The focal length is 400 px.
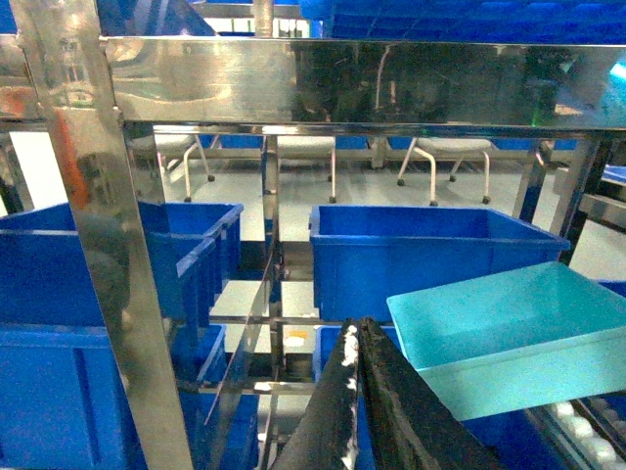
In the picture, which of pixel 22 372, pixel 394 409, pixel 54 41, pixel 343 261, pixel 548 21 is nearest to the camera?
pixel 394 409

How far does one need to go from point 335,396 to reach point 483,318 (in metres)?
0.738

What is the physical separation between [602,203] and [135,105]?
1017 mm

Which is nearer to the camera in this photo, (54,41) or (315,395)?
(315,395)

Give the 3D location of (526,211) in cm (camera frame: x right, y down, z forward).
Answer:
(54.3, -9.2, 103.1)

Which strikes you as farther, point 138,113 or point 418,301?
point 418,301

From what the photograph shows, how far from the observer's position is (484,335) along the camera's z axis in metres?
0.721

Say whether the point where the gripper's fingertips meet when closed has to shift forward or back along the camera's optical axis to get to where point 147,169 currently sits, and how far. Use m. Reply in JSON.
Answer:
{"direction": "forward", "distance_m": 0.110}

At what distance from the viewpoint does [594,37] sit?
0.231 metres

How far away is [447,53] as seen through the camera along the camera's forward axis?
181mm

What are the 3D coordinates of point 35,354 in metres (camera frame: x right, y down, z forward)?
(-0.254, 0.098, 0.354)

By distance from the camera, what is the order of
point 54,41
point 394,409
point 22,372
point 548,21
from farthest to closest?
point 22,372 > point 548,21 > point 54,41 > point 394,409

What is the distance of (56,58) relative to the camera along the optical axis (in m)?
0.171

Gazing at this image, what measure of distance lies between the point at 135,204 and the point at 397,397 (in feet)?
0.575

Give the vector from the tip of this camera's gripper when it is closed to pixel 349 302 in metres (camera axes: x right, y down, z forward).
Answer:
(0.049, 0.085, 0.660)

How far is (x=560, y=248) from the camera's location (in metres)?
0.722

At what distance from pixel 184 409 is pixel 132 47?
22.9cm

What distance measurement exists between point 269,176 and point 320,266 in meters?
0.360

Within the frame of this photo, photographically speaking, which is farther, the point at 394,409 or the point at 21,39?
the point at 21,39

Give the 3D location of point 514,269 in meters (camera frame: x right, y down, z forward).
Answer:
(0.367, 0.045, 0.743)

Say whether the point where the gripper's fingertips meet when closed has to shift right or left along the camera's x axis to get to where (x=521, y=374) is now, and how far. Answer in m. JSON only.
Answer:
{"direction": "right", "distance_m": 0.251}

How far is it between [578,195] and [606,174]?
7.9 centimetres

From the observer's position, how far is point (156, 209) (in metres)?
0.222

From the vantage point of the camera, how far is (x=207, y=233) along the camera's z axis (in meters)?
0.705

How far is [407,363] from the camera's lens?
0.265ft

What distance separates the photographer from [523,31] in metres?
0.227

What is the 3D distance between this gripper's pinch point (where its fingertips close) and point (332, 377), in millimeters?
25
